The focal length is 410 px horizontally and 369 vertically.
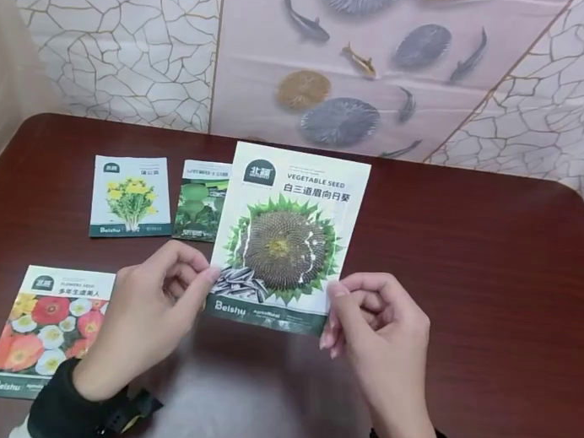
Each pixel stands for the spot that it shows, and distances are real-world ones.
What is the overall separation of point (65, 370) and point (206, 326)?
8.46 inches

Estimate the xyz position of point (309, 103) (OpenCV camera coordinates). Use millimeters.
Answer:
(26, -200, 653)

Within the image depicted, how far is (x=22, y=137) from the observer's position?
634 mm

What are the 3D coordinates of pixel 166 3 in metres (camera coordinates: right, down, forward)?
(-0.162, -0.312, 0.508)

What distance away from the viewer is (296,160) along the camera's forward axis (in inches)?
13.59

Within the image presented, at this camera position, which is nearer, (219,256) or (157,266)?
(157,266)

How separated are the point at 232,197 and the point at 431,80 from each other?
1.340 ft

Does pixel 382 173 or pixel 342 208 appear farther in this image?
pixel 382 173

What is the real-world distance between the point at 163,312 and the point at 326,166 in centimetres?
18.6

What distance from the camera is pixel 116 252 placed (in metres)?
0.53

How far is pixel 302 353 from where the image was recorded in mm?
499

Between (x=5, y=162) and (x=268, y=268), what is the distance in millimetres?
517

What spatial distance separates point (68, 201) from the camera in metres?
0.56

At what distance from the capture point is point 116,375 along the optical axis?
0.28 metres

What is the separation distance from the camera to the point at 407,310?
343 millimetres

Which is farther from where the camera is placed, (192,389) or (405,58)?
(405,58)

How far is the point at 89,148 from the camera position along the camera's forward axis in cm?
63.5

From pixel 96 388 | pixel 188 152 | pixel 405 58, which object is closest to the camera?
pixel 96 388

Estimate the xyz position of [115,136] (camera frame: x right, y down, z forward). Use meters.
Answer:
(-0.307, -0.161, 0.674)

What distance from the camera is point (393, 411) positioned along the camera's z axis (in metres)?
0.32

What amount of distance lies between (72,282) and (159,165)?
258 mm

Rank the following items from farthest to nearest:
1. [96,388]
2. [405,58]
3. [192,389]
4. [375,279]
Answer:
[405,58]
[192,389]
[375,279]
[96,388]

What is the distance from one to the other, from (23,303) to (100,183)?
23.2 cm
